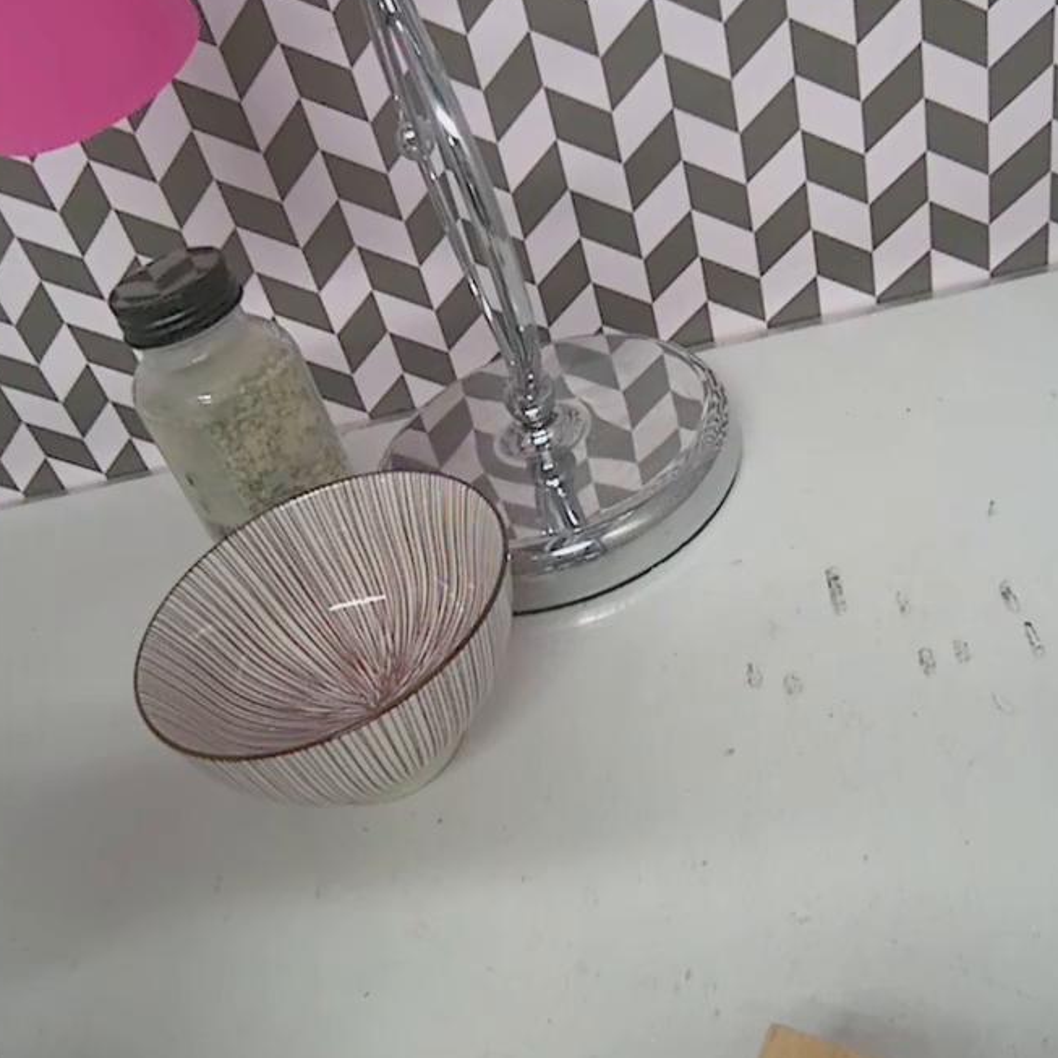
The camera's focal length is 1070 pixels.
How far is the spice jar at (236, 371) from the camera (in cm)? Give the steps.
Actual span ~ 5.7 cm
Edge pixels: (143, 418), (294, 343)
Span in pixels = sqrt((294 - 143)**2 + (418 - 343)**2) = 169 px
Distance from the camera = focal length * actual span / span in pixels = 1070 * 5.7 / 169 = 36.1 cm
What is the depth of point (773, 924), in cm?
27.3
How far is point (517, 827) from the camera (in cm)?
31.3
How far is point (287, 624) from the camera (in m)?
0.357
